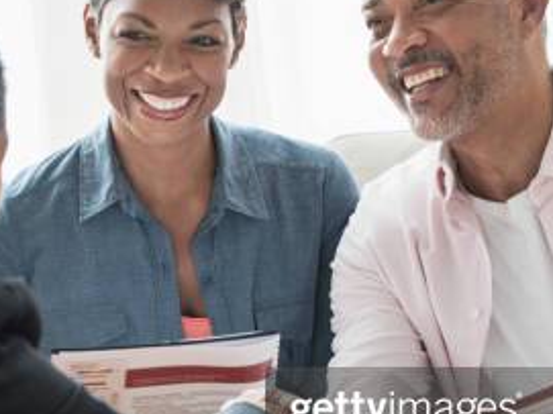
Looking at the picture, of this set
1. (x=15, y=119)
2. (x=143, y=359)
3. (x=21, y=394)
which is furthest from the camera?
(x=15, y=119)

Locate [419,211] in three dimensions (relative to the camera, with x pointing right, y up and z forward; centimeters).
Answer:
(19, -1, 193)

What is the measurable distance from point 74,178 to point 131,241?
133mm

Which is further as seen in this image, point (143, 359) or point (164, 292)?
point (164, 292)

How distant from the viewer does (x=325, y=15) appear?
3372 mm

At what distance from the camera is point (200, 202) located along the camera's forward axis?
2065 millimetres

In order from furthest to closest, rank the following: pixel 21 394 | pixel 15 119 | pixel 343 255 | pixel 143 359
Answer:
pixel 15 119 → pixel 343 255 → pixel 143 359 → pixel 21 394

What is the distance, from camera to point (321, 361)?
205cm

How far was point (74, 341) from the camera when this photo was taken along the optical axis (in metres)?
2.01

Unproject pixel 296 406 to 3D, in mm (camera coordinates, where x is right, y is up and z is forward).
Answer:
(22, -214, 1557)

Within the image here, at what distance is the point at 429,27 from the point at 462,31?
0.04 metres

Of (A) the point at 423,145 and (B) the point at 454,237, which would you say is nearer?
(B) the point at 454,237

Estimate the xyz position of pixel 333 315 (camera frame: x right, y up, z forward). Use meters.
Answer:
(0.08, -0.15, 2.02)

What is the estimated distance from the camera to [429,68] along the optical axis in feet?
6.14

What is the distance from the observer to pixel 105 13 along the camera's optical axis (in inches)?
80.1

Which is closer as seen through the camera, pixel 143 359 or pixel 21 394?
pixel 21 394

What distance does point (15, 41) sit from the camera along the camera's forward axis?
10.3 feet

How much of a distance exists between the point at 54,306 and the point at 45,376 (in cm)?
96

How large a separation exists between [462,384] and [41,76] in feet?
5.07

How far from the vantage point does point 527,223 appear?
1.87 meters

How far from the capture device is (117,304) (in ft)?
6.57

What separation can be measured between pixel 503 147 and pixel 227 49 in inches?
16.0

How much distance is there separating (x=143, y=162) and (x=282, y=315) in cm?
29
